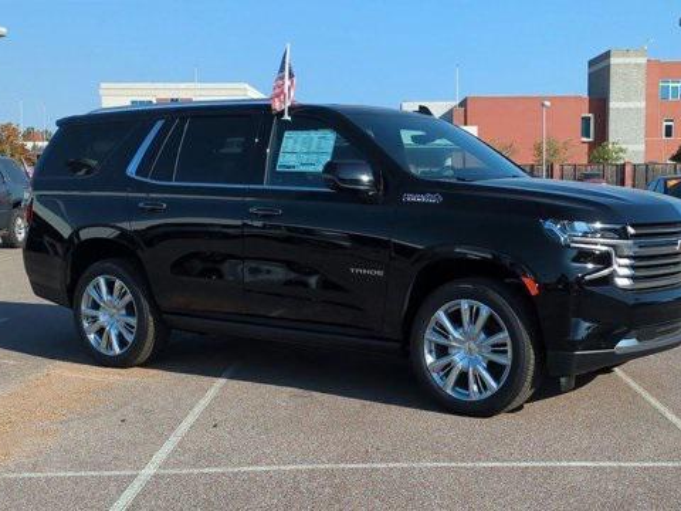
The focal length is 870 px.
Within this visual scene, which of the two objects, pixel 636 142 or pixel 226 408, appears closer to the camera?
pixel 226 408

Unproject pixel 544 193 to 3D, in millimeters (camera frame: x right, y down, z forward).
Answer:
(1231, -373, 5212)

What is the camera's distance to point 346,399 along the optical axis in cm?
587

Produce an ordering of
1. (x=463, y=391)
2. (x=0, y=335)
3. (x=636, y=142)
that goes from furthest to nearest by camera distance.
(x=636, y=142), (x=0, y=335), (x=463, y=391)

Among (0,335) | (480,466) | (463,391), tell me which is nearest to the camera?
(480,466)

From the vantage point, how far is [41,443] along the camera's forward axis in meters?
5.14

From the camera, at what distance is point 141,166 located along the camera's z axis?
6.85 metres

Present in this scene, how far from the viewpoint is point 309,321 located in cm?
595

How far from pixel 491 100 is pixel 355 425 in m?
74.2

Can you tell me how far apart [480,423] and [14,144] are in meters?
62.0

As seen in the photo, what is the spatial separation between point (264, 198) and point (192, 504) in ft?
8.17

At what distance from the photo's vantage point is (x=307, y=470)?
15.0ft

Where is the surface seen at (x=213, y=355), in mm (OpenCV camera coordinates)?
(-1072, 845, 7355)

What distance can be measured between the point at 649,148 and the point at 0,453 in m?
77.3

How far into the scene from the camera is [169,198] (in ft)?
21.5

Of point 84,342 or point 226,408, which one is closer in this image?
point 226,408

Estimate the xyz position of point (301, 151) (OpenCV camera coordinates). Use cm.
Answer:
(-27, -74, 612)

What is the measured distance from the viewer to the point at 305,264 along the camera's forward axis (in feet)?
19.3

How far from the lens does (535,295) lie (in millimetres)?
5062

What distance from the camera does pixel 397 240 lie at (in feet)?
18.1

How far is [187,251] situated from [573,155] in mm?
73421

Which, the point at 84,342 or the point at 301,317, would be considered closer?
the point at 301,317

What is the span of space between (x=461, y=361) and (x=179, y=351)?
308 cm
